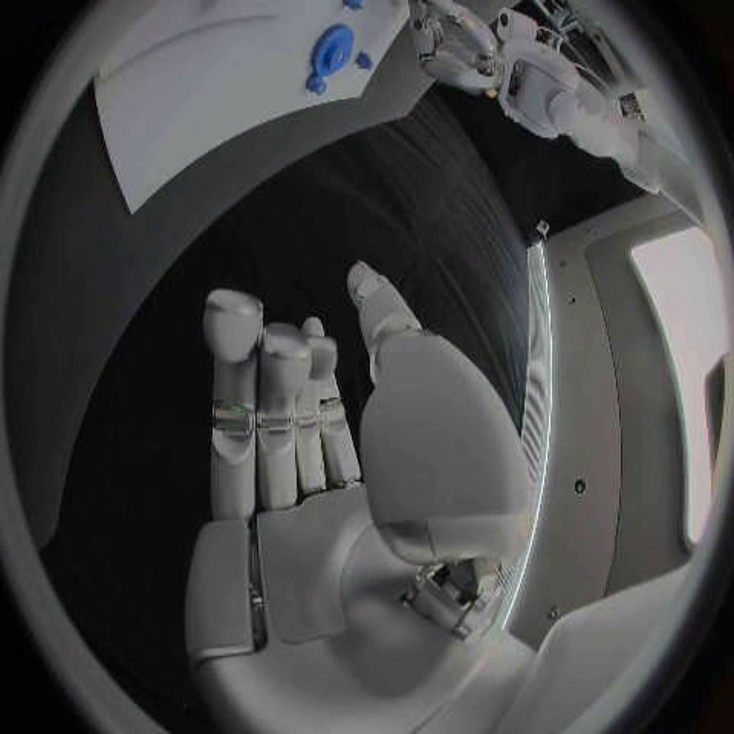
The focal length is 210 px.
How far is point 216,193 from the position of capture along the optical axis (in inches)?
7.72

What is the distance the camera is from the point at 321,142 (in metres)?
0.318

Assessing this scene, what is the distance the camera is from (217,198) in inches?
8.09

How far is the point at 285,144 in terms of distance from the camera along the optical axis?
0.786 feet

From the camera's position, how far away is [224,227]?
26.7 cm

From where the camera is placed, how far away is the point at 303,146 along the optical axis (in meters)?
0.280

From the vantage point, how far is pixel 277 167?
0.273 meters

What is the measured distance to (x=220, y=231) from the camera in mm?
265
